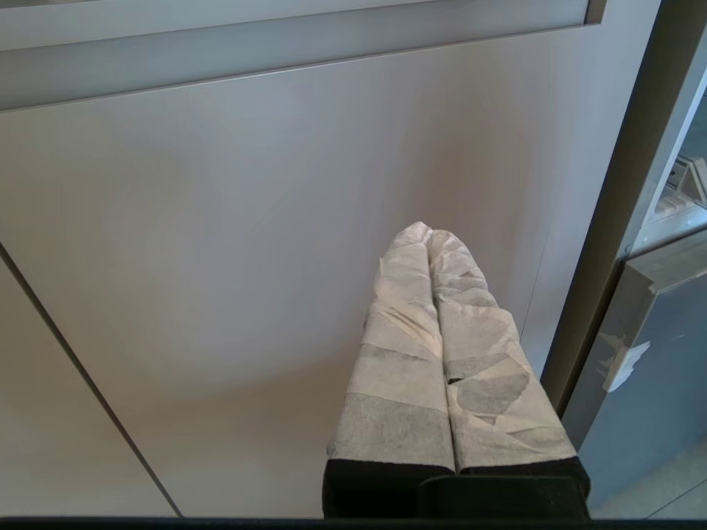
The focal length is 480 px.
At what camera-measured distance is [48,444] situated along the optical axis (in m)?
0.416

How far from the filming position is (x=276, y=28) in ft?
0.996

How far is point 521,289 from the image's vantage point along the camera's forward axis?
57.5 centimetres

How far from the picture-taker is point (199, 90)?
29.8 centimetres

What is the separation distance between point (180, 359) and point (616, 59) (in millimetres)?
462

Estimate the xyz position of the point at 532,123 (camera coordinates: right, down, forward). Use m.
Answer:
(0.159, -0.127, 0.424)

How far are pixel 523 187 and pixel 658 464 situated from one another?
103.8 cm

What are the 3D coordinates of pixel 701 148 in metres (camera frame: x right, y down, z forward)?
(0.412, -0.138, 0.547)

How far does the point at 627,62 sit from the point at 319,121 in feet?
0.981

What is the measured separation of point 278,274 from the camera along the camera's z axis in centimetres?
40.6

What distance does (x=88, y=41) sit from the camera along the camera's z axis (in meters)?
0.267

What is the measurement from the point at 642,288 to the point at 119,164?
0.563 metres

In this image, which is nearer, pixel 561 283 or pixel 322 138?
pixel 322 138

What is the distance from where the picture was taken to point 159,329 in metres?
0.390

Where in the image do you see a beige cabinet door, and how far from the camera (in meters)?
(208, 221), 0.351 meters

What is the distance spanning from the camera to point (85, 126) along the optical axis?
0.285 metres

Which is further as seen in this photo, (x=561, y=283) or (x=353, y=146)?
(x=561, y=283)

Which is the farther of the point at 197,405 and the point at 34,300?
the point at 197,405
